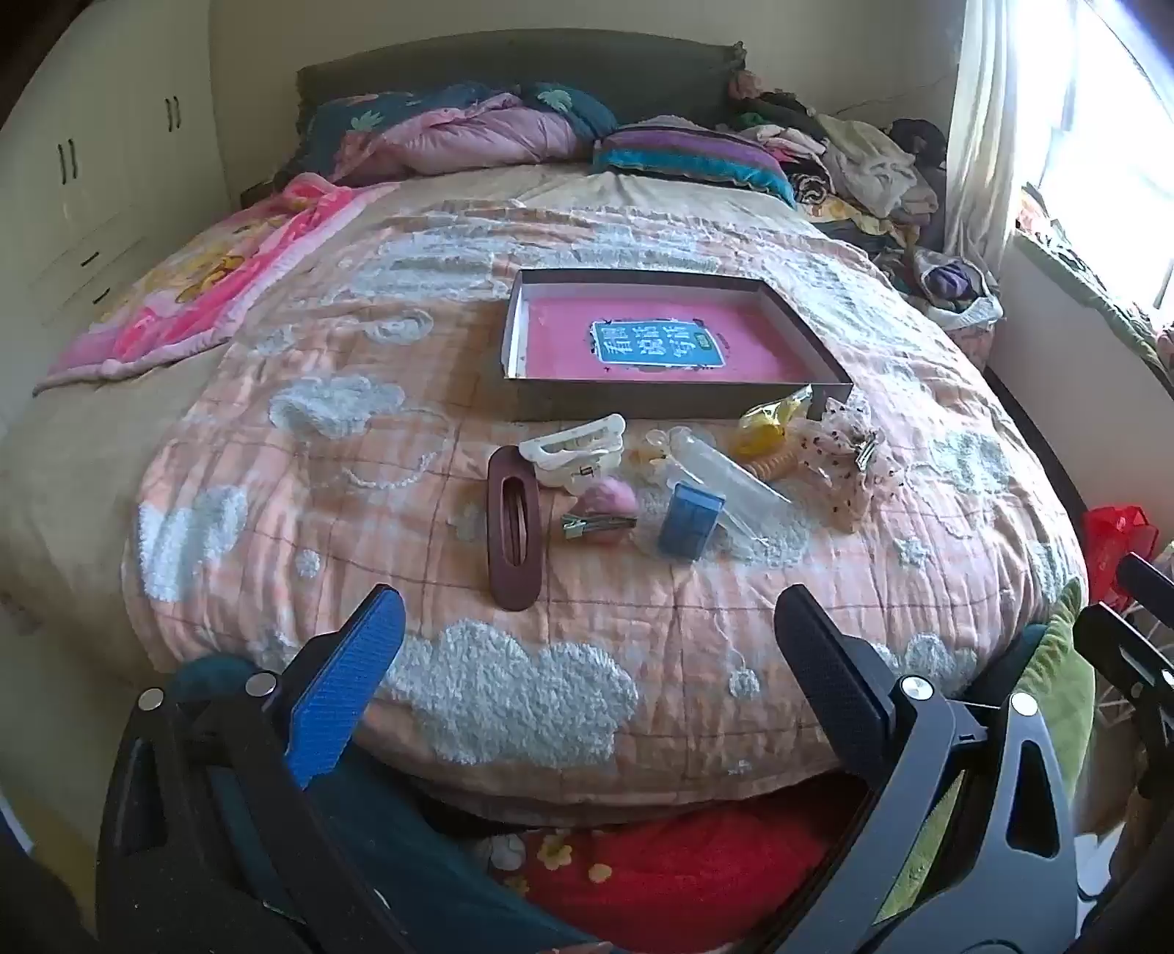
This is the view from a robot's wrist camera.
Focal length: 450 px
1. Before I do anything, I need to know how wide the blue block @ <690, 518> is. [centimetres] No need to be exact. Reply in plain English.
From the image, the width of the blue block @ <690, 518> is estimated at 3 cm.
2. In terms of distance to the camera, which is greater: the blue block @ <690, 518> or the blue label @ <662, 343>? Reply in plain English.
Between the blue block @ <690, 518> and the blue label @ <662, 343>, the more distant from the lens is the blue label.
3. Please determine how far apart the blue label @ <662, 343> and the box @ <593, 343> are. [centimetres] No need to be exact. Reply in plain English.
distance from the blue label @ <662, 343> to the box @ <593, 343> is roughly 7 cm
